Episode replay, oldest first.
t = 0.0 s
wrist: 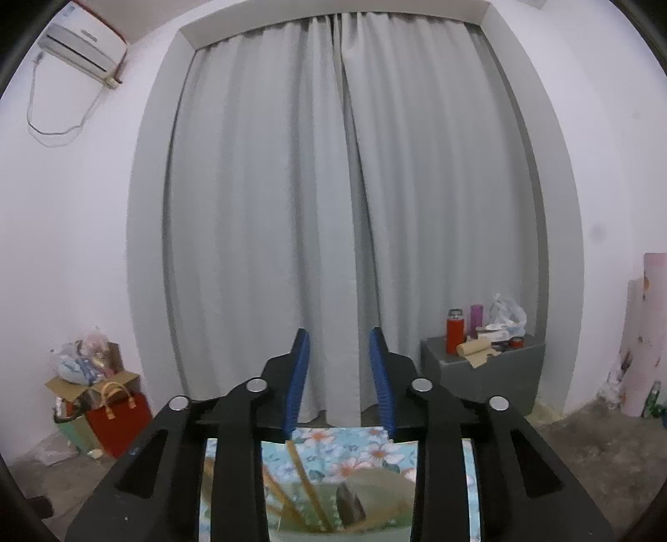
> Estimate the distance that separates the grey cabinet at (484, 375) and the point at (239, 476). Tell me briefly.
I'd say 109.5 centimeters.
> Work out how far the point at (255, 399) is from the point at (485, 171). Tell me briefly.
That's roughly 142.2 centimeters.
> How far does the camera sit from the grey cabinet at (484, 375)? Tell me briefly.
Estimated at 87.6 centimeters.
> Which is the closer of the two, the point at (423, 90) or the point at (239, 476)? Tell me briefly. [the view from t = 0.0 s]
Pretty sure it's the point at (239, 476).
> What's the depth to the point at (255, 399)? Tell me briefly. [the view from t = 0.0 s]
Close to 7.3 centimeters.
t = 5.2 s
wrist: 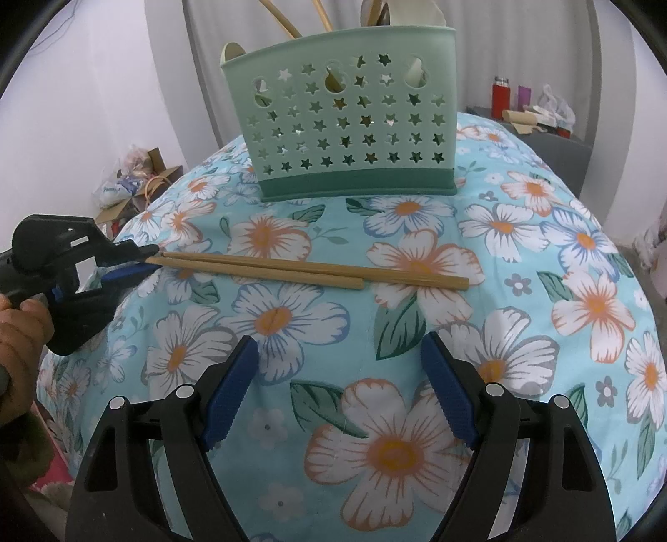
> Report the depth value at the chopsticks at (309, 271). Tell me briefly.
Depth: 14.9 centimeters.
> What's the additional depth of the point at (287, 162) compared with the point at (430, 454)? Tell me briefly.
I'd say 12.9 centimeters.
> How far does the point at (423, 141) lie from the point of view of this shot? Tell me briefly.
Close to 17.5 centimeters.
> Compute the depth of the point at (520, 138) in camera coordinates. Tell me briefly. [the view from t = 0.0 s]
105.0 centimeters or so.
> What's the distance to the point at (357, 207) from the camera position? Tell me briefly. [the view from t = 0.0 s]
I'd say 108.6 centimeters.
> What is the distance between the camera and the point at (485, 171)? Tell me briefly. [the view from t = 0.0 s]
Roughly 110.9 centimeters from the viewpoint.
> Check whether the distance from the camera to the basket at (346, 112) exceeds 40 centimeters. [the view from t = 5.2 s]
no
